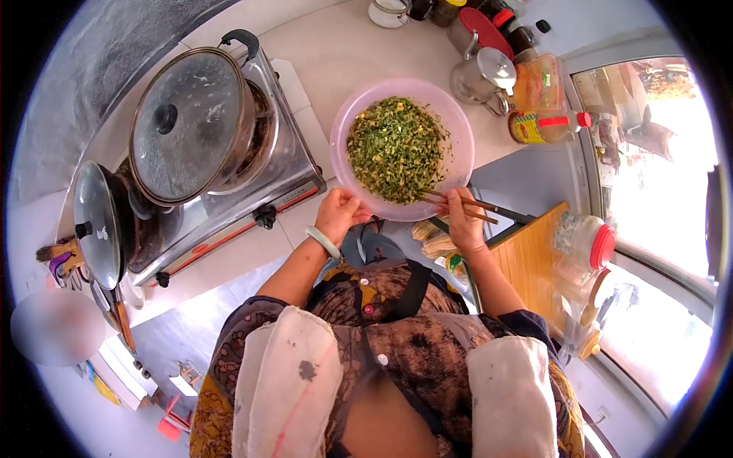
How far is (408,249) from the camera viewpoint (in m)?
1.288

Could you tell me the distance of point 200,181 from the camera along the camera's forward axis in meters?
0.262

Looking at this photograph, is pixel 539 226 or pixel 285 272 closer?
pixel 285 272

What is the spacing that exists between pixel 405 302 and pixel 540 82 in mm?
567

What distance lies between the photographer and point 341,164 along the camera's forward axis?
1.436 feet

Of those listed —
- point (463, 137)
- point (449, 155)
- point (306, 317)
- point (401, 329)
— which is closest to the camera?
point (306, 317)

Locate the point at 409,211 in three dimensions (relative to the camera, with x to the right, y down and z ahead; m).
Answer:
(0.089, -0.025, 0.462)

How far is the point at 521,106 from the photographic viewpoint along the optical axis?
1.413 ft

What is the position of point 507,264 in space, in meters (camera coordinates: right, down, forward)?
(0.377, 0.107, 0.527)

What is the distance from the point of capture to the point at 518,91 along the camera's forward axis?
416mm

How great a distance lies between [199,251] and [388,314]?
46.9 cm

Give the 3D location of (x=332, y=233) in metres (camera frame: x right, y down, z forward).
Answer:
(-0.051, 0.016, 0.381)

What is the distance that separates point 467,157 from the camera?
439 mm

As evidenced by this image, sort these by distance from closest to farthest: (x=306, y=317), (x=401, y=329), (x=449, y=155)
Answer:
(x=306, y=317) < (x=401, y=329) < (x=449, y=155)

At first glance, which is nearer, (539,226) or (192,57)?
(192,57)

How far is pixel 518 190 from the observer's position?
30.74 inches

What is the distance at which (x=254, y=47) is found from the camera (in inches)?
9.15

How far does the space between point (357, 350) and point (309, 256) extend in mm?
187

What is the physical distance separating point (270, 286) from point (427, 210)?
32.3 cm

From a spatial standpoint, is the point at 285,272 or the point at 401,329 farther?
the point at 285,272

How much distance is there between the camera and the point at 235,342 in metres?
0.231

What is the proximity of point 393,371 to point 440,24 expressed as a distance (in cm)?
71.9

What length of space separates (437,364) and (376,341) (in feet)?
0.208
